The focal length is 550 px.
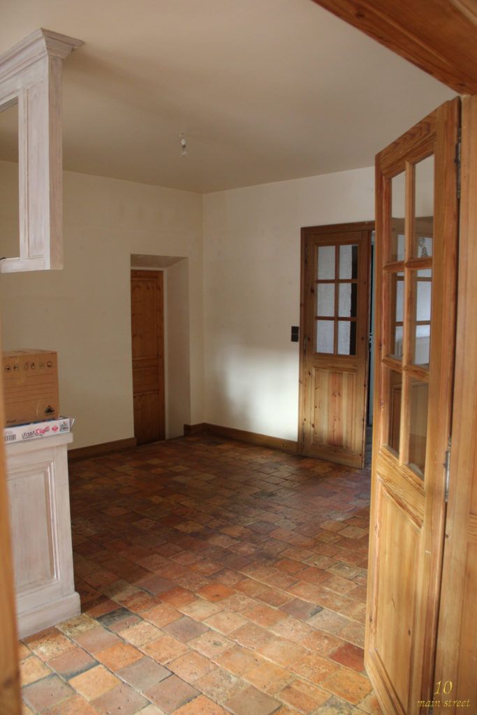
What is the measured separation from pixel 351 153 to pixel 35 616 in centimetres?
427

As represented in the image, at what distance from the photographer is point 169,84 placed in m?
3.20

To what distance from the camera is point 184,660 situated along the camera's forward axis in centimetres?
266

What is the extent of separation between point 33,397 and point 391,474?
1.81 meters

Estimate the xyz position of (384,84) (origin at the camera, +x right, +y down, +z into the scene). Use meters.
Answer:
(0.86, -1.61, 3.22)

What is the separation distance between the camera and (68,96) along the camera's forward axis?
3387 mm

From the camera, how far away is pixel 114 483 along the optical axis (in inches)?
204

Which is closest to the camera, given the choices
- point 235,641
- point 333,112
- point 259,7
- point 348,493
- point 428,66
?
point 428,66

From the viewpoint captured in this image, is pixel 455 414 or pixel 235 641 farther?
pixel 235 641

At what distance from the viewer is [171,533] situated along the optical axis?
161 inches

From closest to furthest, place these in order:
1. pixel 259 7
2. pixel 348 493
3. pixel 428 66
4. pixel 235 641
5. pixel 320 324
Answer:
pixel 428 66
pixel 259 7
pixel 235 641
pixel 348 493
pixel 320 324

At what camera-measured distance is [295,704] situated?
7.75 ft

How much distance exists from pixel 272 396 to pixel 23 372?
396cm

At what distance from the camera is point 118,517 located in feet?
14.4

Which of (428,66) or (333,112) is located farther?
(333,112)

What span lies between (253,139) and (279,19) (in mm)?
1975

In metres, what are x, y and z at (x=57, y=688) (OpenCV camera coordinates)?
(-0.82, 1.50, 2.48)

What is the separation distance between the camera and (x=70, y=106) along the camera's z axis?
11.7 ft

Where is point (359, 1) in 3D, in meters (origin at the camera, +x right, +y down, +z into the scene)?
(0.26, -0.76, 1.17)

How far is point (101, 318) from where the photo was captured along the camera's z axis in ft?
19.5

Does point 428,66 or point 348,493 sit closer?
point 428,66

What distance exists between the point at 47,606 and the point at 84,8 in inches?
115

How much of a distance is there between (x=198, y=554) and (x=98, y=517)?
3.48 ft
